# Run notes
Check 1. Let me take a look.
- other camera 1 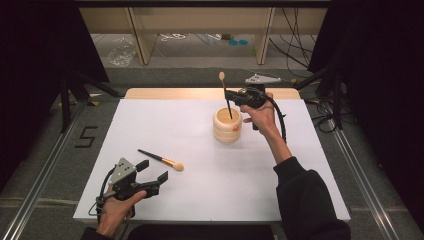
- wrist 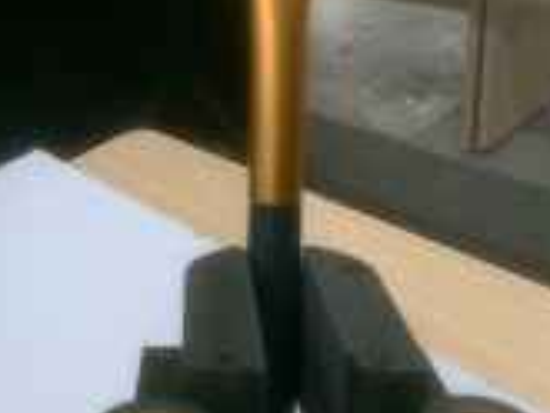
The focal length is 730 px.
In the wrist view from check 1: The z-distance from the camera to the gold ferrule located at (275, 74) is 89 mm.
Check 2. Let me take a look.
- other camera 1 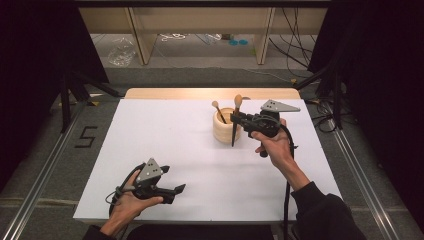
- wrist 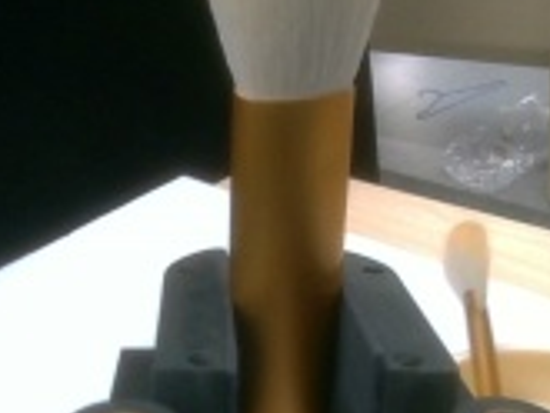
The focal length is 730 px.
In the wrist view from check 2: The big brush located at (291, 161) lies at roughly 85 mm from the camera.
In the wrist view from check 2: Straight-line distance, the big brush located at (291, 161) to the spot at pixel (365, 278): 23 mm.
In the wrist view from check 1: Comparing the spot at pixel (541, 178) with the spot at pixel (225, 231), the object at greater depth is the spot at pixel (541, 178).
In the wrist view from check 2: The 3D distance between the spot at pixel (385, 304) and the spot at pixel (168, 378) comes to 30 mm.
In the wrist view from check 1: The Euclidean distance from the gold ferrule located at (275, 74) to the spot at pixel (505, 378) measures 307 mm.
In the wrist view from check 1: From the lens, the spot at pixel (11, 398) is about 345 mm away.
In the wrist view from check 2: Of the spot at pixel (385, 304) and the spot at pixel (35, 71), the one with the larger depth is the spot at pixel (35, 71).
